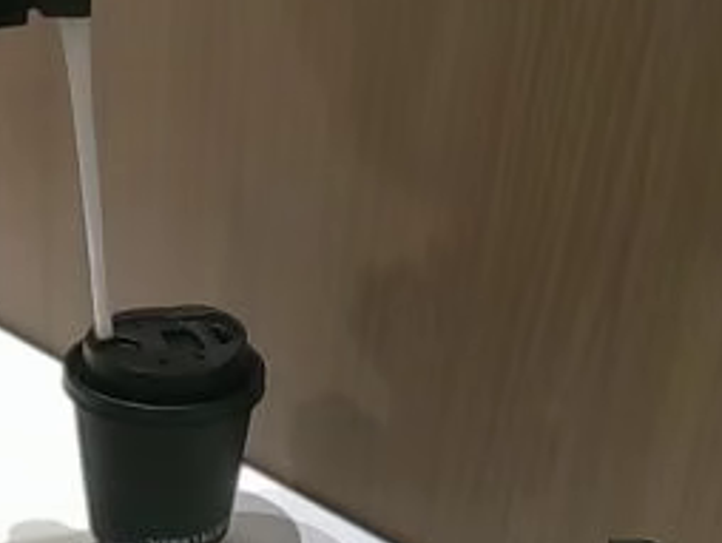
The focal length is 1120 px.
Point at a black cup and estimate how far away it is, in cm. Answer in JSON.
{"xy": [166, 393], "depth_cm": 46.1}
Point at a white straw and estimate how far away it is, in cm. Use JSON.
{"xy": [83, 46], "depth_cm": 41.2}
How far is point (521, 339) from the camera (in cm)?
47.2
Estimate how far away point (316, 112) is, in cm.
51.5
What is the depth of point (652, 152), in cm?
41.1
